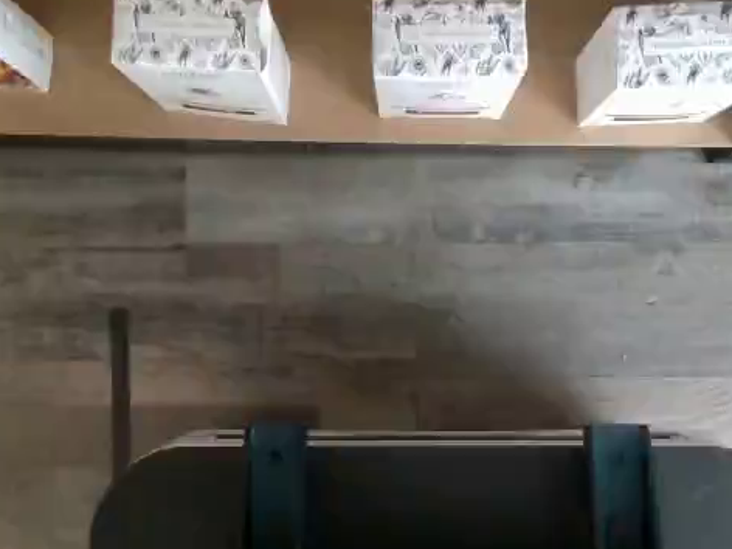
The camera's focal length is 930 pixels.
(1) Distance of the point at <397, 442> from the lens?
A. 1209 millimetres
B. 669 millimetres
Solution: B. 669 millimetres
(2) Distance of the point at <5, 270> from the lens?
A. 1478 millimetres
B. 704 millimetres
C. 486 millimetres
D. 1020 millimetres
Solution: D. 1020 millimetres
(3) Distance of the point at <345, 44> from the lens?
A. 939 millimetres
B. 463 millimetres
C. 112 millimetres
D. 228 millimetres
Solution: A. 939 millimetres
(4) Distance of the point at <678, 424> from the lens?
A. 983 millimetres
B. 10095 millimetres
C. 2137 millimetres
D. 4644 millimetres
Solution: A. 983 millimetres
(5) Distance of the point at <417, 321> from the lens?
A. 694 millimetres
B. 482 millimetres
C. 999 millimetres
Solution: C. 999 millimetres
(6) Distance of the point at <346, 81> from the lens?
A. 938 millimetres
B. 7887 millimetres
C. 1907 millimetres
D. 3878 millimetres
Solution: A. 938 millimetres
